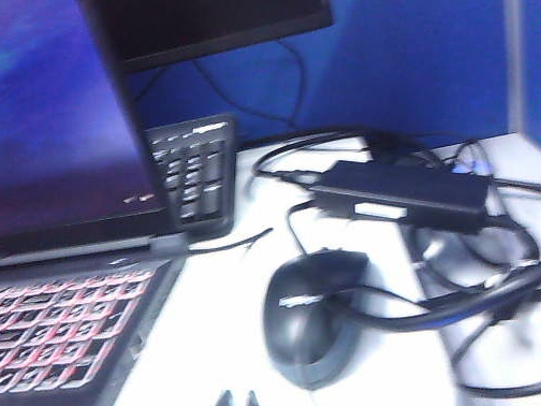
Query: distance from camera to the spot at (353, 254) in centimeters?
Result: roughly 29.7 centimeters
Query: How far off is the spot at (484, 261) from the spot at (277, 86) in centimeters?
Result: roughly 32.4 centimeters
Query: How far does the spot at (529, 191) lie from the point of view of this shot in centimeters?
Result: roughly 43.3 centimeters
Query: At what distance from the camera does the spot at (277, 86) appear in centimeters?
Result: roughly 57.4 centimeters
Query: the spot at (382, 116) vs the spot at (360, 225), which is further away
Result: the spot at (382, 116)
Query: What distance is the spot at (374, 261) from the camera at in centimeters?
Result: roughly 32.4 centimeters
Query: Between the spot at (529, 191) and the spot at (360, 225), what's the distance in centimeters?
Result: roughly 17.8 centimeters
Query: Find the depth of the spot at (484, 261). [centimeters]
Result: roughly 34.6 centimeters
